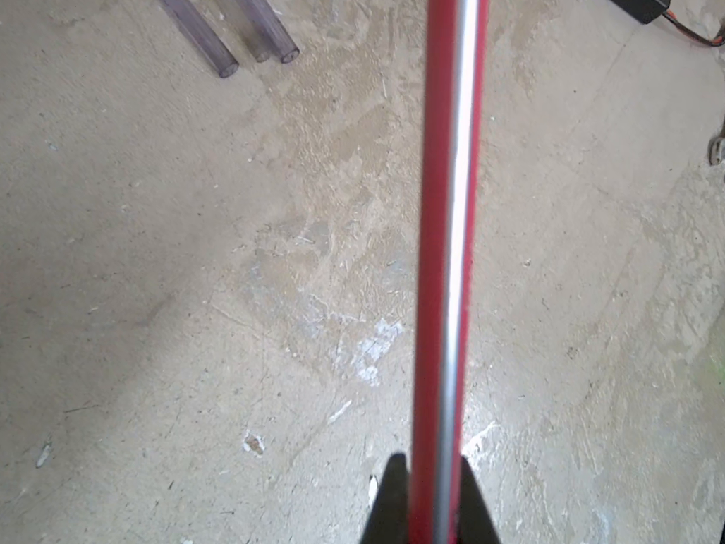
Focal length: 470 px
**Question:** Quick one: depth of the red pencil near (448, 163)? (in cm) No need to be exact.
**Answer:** 5 centimeters.

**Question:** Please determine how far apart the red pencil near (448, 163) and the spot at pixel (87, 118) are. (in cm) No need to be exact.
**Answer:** Approximately 20 centimeters.

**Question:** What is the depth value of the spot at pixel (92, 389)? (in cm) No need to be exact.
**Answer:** Close to 20 centimeters.

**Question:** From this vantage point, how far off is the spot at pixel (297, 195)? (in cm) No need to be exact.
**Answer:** Close to 22 centimeters.

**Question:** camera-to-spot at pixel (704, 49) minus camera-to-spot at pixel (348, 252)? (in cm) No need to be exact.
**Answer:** About 8 centimeters further away.

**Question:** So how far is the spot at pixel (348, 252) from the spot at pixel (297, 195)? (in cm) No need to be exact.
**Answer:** Approximately 3 centimeters.

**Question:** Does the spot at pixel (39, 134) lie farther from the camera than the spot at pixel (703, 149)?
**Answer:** no

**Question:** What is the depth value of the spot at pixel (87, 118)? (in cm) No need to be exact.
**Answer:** It's about 21 centimeters away.

